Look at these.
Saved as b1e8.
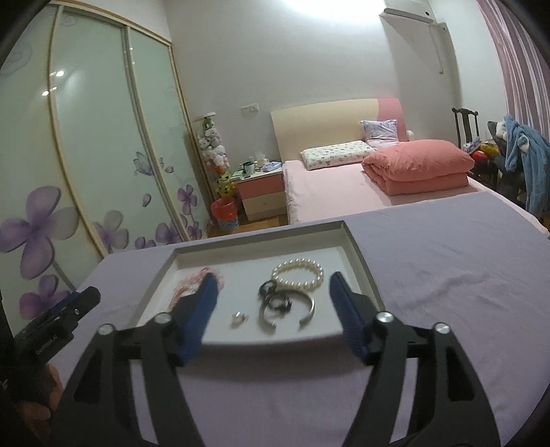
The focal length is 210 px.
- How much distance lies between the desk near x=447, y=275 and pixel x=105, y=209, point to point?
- 133.7cm
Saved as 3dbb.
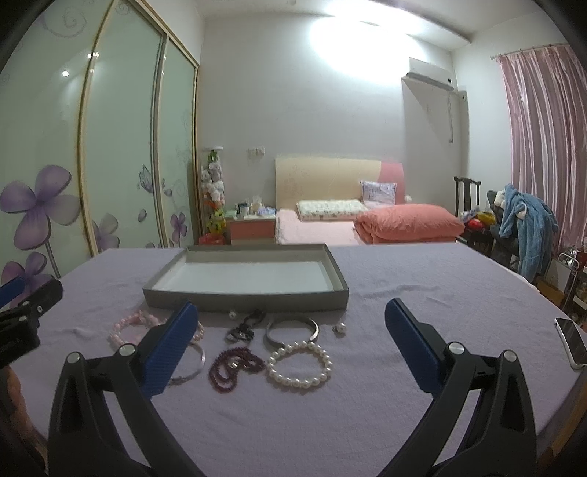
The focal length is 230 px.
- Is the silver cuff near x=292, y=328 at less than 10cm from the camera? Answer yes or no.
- no
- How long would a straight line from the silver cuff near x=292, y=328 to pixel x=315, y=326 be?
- 3.1cm
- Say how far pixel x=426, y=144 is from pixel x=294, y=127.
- 166.1cm
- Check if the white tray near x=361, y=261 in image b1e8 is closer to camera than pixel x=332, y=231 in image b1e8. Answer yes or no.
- yes
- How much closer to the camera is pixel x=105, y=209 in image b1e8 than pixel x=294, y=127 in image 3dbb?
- 132.6cm
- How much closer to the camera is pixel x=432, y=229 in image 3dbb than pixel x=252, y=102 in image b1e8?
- 68.7cm
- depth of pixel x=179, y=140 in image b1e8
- 178.4cm
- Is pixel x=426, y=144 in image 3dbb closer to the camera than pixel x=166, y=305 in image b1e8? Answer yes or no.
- no
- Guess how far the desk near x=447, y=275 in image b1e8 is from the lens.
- 21.4cm
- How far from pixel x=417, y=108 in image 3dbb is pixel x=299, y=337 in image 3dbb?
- 301.2cm
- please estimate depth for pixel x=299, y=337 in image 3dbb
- 26.7cm
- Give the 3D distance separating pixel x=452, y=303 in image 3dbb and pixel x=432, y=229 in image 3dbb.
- 112.9cm
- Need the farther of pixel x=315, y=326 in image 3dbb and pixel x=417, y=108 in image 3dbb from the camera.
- pixel x=417, y=108 in image 3dbb
